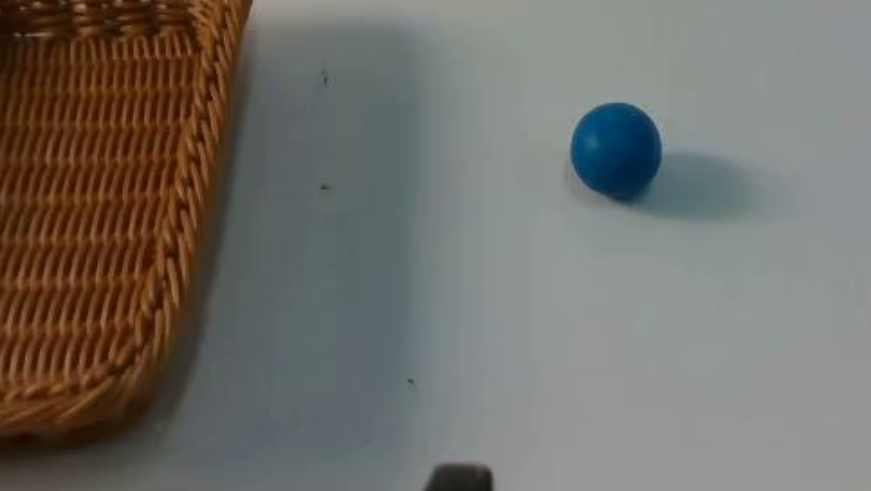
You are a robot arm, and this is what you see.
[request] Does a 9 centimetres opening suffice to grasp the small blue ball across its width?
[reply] yes
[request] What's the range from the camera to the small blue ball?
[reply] ~49.2 centimetres
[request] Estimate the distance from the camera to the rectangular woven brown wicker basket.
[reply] ~53.2 centimetres
